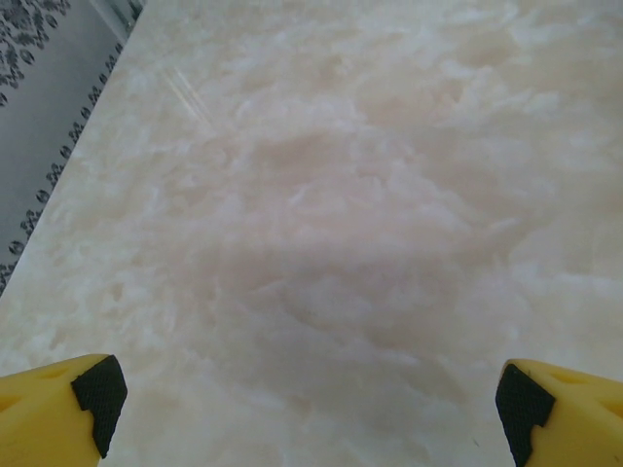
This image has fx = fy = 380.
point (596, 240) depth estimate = 7.0 inches
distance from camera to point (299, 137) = 10.6 inches
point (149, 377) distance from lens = 8.4 inches
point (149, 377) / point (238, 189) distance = 5.1 inches
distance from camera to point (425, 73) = 10.4 inches
